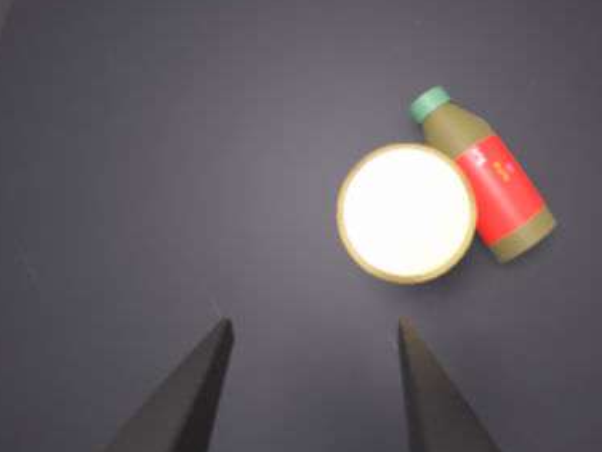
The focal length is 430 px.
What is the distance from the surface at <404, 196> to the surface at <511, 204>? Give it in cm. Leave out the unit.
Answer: 10.0
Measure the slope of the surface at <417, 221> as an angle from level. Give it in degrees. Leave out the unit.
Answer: 0
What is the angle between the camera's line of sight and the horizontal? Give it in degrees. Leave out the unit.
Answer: 75
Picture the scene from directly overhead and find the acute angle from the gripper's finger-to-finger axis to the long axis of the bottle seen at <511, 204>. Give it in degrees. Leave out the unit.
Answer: 56
